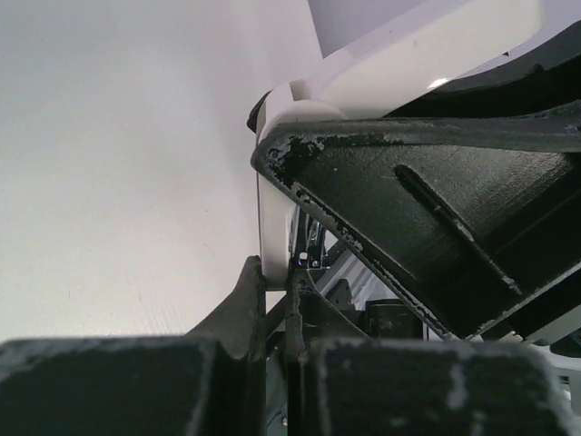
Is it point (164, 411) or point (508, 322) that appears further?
point (508, 322)

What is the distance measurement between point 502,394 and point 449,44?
0.082m

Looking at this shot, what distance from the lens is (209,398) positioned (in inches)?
1.32

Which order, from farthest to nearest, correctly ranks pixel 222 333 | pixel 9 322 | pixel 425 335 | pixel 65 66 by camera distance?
pixel 425 335 → pixel 65 66 → pixel 9 322 → pixel 222 333

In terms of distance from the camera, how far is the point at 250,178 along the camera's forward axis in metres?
0.451

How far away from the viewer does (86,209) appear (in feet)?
0.930

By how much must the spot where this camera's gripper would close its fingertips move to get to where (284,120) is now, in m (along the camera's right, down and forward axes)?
(0.003, -0.042, -0.054)

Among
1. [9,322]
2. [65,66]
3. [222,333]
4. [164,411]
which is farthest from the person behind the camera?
[65,66]

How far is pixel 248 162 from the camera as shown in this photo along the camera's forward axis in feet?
1.487

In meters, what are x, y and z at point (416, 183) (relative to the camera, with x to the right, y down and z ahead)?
(0.032, -0.009, 0.101)

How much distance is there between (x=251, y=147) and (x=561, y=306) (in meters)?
0.386

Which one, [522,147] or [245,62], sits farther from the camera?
[245,62]

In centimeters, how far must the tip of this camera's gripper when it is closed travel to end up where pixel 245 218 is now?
29.1

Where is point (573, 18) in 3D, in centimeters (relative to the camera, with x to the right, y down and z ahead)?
(38.7, -27.3, 54.1)

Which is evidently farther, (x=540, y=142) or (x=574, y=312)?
(x=574, y=312)

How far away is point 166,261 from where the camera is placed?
1.111 feet

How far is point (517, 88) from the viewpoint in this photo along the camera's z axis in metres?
0.117

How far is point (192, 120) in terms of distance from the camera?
1.265 ft

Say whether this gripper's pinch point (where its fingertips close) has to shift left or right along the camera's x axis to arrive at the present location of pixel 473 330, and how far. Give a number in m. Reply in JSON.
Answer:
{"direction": "right", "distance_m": 0.056}

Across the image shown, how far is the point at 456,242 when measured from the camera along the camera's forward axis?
10.9cm

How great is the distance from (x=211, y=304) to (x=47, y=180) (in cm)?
18.2

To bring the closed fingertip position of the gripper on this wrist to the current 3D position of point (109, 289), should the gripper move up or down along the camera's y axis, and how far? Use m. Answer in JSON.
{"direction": "down", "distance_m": 0.035}

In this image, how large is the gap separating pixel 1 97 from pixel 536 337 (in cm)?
30.9

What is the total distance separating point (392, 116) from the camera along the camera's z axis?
0.342 feet

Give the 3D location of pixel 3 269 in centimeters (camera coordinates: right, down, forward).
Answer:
(-17.6, 3.1, 23.4)

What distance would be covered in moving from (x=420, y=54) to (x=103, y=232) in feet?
0.883
